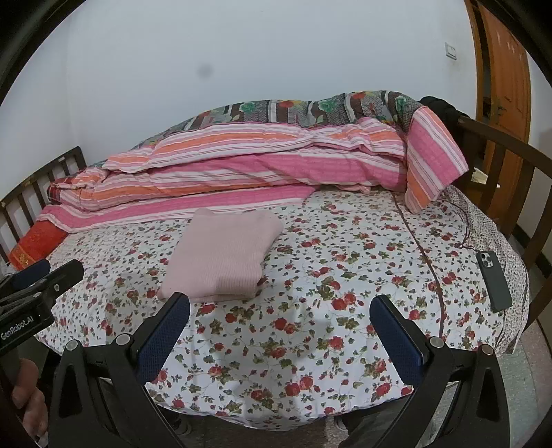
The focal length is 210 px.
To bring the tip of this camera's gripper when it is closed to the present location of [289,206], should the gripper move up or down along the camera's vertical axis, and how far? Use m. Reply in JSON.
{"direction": "up", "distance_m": 0.112}

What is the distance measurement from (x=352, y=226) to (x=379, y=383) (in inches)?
13.76

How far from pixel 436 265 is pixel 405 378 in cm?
38.2

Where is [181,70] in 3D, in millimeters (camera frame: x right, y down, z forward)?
(-425, -707, 636)

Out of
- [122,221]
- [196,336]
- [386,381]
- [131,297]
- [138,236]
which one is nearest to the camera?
[386,381]

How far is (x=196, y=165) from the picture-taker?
588 mm

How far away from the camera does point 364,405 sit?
7.94 inches

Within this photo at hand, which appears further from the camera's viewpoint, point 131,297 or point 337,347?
point 131,297

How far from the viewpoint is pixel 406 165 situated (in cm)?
56.7

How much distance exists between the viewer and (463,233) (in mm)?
390

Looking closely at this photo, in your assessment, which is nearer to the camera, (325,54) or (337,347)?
(337,347)

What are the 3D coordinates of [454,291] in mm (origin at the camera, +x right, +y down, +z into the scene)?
(319, 104, 282)

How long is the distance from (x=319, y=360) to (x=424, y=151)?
0.543 m

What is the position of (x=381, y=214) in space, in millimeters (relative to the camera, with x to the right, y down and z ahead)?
(263, -53, 511)

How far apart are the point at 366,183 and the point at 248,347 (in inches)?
21.96

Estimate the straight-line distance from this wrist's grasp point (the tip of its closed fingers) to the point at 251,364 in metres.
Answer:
0.197

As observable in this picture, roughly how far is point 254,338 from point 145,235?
449mm

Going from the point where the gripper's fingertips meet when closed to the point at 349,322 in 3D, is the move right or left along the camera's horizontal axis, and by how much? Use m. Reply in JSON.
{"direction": "right", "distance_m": 0.100}

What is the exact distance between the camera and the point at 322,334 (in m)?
0.275

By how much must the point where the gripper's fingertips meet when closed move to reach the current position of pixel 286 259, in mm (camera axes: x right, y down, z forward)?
(10, 9, 271)

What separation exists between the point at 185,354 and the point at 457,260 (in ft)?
1.760

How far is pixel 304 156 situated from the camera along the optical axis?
1.883 ft

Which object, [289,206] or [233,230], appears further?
[289,206]

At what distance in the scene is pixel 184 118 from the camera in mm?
762

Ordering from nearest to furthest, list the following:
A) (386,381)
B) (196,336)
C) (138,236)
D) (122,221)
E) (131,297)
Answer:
(386,381)
(196,336)
(131,297)
(138,236)
(122,221)

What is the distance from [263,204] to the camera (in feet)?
1.927

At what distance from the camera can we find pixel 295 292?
326 mm
